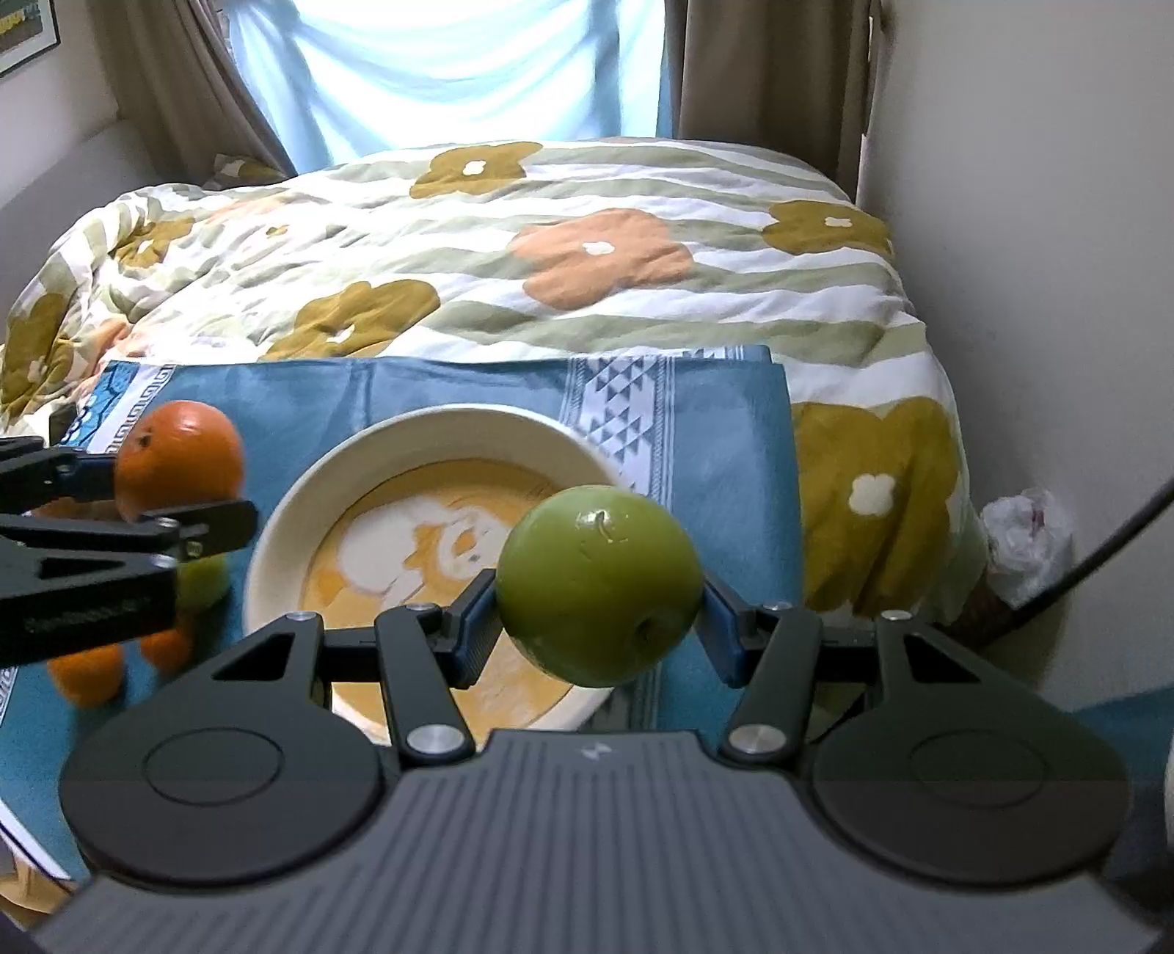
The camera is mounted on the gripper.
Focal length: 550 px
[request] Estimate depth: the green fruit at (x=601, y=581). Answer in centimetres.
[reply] 11.1
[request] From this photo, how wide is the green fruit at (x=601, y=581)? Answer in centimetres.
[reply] 4.6
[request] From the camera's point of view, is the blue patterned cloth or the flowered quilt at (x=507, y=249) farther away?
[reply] flowered quilt
